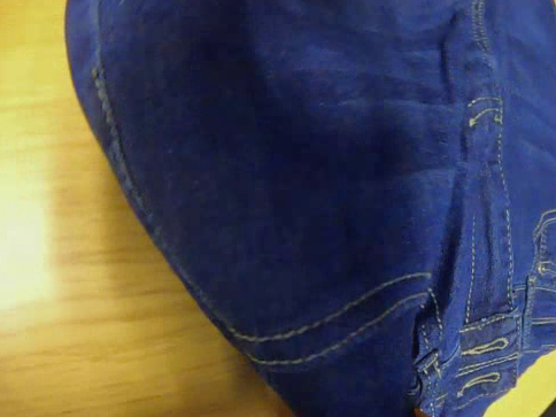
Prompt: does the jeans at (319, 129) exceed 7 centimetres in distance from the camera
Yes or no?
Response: yes

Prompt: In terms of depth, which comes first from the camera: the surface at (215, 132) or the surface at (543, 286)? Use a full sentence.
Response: For the surface at (215, 132) versus the surface at (543, 286), closer to the camera is the surface at (215, 132).

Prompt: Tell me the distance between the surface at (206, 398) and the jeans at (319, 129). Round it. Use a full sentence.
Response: The distance from the surface at (206, 398) to the jeans at (319, 129) is 9 centimetres.

